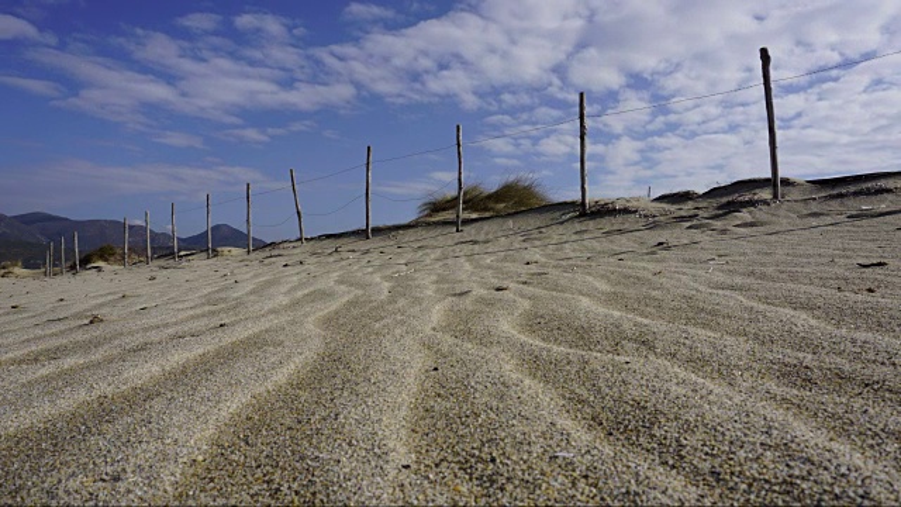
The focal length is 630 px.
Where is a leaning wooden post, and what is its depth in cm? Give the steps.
Pixel: (770, 121)
Edges: (763, 48), (777, 199)
Size in the image = √((777 - 763)² + (199 - 48)²) = 152 px
Real size ≈ 111.0 cm
Distance from the camera = focal length · real size / size in the image = 630 · 111.0 / 152 = 460.1 cm
